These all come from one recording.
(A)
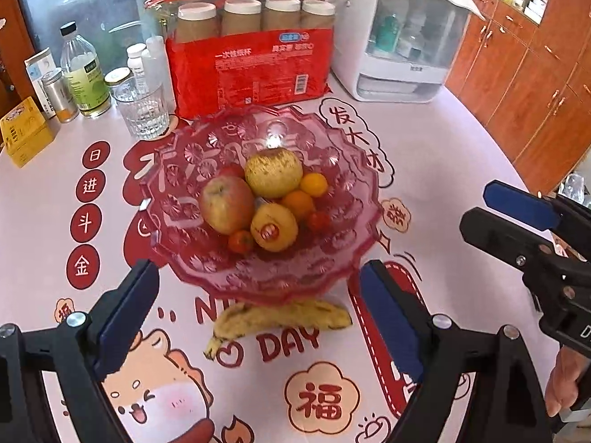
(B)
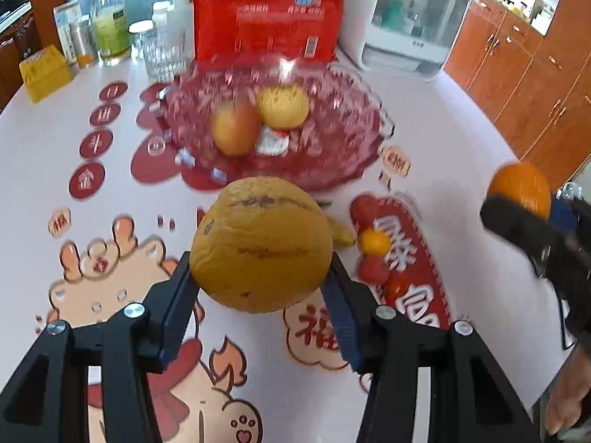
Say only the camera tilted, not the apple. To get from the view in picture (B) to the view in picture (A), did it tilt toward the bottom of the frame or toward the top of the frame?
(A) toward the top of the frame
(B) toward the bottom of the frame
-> A
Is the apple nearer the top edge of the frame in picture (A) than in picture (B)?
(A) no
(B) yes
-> A
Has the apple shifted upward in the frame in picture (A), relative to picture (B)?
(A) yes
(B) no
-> B
